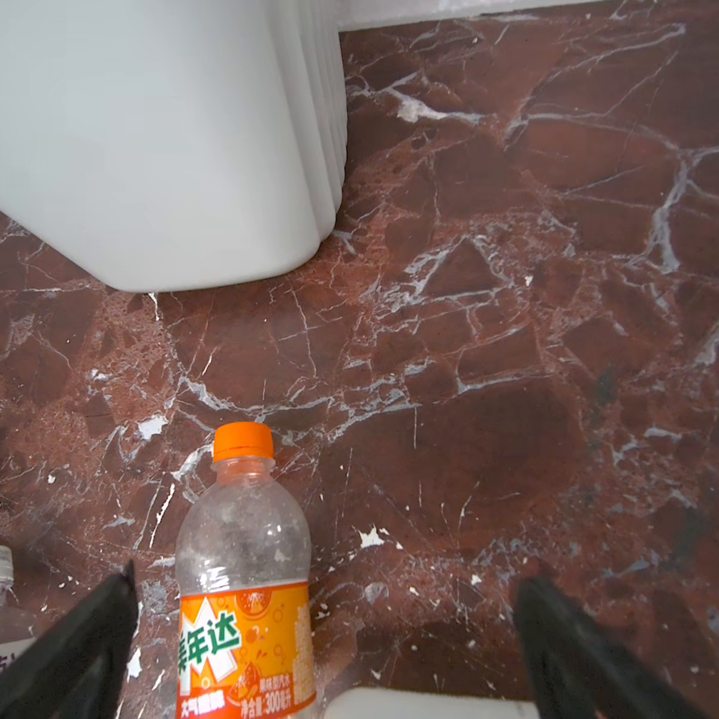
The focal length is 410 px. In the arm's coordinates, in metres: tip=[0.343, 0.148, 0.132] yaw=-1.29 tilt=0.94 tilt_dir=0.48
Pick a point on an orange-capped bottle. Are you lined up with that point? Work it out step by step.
Orange-capped bottle: at (243, 561)
Spot straight below the gripper: (382, 581)
Gap right in the picture: about -0.048 m
Gap up in the picture: about 0.009 m
Picture right, in the arm's axes = (cos(yaw), sin(yaw)) = (cos(-1.29), sin(-1.29)) = (0.277, -0.961)
Picture up, in the arm's axes = (-sin(yaw), cos(yaw)) = (0.961, 0.277)
Move = gap right * picture right + gap up * picture up = -0.048 * (0.277, -0.961) + 0.009 * (0.961, 0.277) = (-0.005, 0.049) m
New position = tip + move = (0.343, 0.148) + (-0.005, 0.049) = (0.338, 0.197) m
Distance to move = sqrt((-0.005)^2 + 0.049^2) = 0.049 m
Lined up (within 0.02 m)? 0.049 >= 0.02, so no
